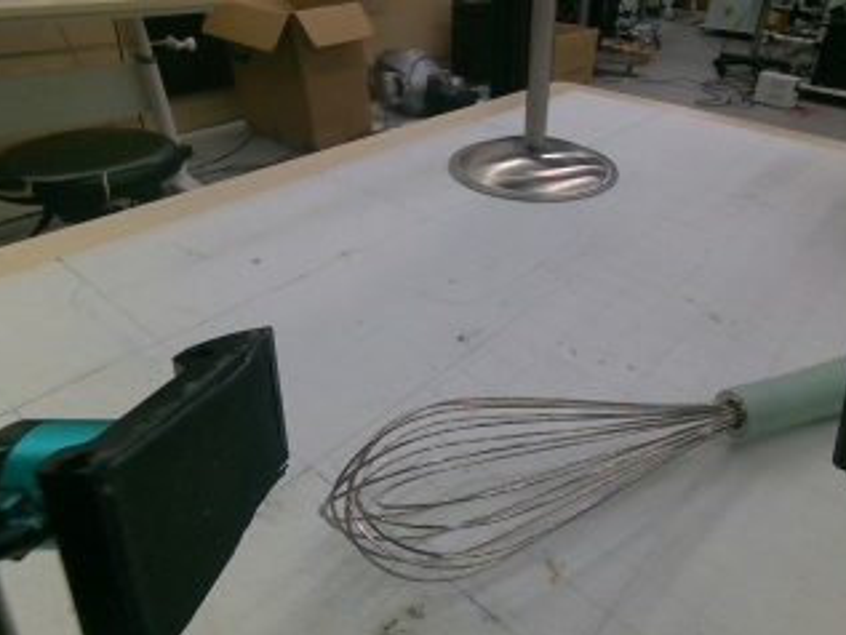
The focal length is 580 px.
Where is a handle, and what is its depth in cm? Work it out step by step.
Pixel: (785, 401)
Edges: (783, 378), (795, 424)
Span in pixels = √((795 − 783)² + (424 − 378)²) = 48 px
Actual span ≈ 2.0 cm
Depth = focal length × actual span ÷ span in pixels = 580 × 2.0 ÷ 48 = 24.2 cm
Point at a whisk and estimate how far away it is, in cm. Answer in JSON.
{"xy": [484, 470], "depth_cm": 24.1}
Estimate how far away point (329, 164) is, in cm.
51.4
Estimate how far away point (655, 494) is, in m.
0.234
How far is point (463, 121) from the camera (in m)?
0.627
